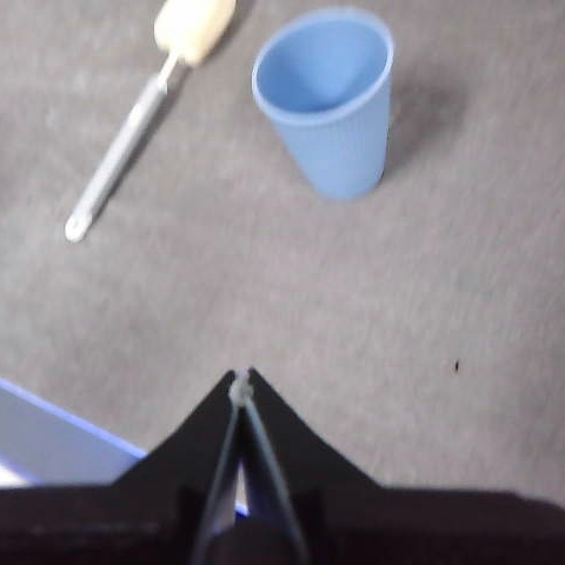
Ignoring left-right and up-down, how far ahead of the fingers along the approach axis is the handle at <100, 187>? No need to be exact.

0.34m

Am I to the right of the cup at <320, 77>, meaning I should slide left?

No

Would the gripper still be short of the cup at <320, 77> after advancing 0.12m in the direction it points?

Yes

Identify whether the handle at <100, 187> is left or right of the gripper in the image.

Left

